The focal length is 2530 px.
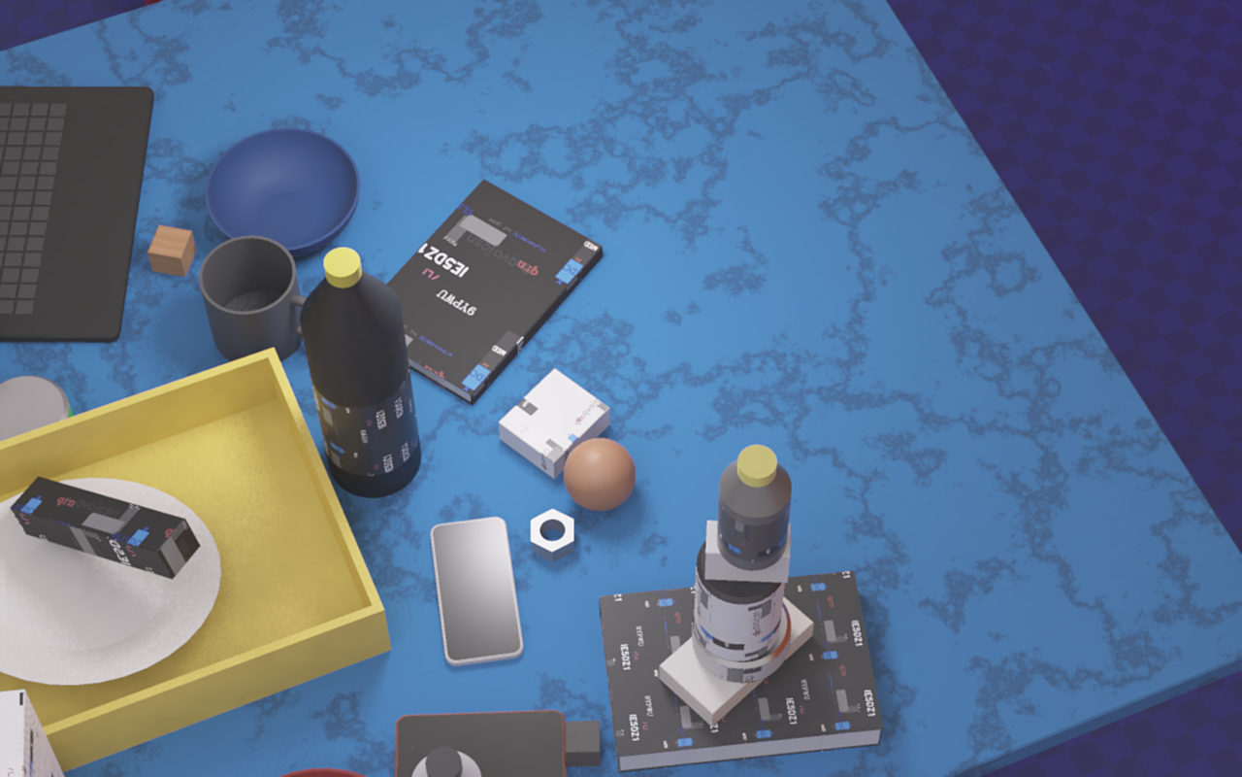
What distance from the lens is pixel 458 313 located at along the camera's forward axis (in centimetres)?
244.3

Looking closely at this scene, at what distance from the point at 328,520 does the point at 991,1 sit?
1741mm

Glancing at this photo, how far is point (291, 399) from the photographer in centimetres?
232.2

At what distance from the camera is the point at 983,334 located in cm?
244.7

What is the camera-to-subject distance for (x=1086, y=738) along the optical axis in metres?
3.058

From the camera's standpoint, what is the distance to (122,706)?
2152 millimetres

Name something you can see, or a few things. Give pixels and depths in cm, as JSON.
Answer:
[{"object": "phone", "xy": [476, 591], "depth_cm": 228.6}, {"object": "bottle", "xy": [754, 510], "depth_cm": 195.0}]

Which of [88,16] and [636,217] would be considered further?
[88,16]

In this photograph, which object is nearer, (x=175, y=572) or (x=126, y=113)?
(x=175, y=572)

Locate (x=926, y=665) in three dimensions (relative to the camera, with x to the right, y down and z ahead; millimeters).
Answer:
(272, 247, 2251)

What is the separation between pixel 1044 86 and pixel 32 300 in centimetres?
168.7

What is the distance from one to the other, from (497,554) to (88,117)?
0.670 m

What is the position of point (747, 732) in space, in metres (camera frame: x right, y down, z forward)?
(0.109, 0.297, 2.181)

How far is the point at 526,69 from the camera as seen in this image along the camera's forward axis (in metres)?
2.634

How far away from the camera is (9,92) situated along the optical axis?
2607mm

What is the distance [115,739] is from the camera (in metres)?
2.192

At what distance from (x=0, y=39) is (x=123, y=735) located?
69.24 inches

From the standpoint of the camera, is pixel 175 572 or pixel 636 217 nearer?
pixel 175 572
